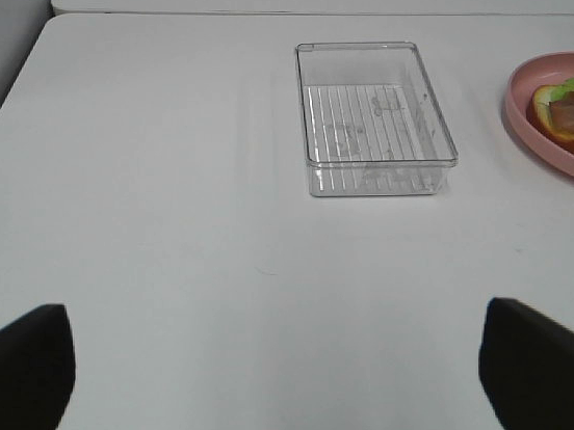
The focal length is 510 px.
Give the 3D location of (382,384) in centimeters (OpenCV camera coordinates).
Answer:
(6.6, 11.8, 36.4)

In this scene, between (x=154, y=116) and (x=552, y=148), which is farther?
(x=154, y=116)

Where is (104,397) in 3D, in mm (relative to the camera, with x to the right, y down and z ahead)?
(-124, 124, 352)

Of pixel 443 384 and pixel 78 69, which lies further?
pixel 78 69

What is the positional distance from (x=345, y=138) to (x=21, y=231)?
318 millimetres

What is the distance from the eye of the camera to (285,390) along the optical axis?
359 mm

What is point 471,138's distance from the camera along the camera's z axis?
1.767ft

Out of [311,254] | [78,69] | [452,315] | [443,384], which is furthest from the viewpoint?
[78,69]

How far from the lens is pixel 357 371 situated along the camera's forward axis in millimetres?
370

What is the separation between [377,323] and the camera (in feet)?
1.297

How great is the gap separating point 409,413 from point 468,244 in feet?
0.535

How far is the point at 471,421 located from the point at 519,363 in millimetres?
276

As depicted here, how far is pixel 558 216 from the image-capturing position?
47.3cm

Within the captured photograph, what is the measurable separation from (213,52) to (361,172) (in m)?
0.280

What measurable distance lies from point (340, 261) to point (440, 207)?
0.115 metres

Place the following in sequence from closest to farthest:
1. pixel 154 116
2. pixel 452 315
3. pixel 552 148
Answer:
1. pixel 452 315
2. pixel 552 148
3. pixel 154 116

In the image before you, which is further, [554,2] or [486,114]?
[554,2]

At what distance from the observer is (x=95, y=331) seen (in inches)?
15.07

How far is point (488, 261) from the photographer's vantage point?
1.437 ft

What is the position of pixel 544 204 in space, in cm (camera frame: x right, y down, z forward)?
(23.7, -1.0, 48.2)

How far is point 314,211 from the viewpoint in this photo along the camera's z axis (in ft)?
1.533

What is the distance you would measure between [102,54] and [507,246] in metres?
0.496

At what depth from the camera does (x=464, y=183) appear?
49.7cm
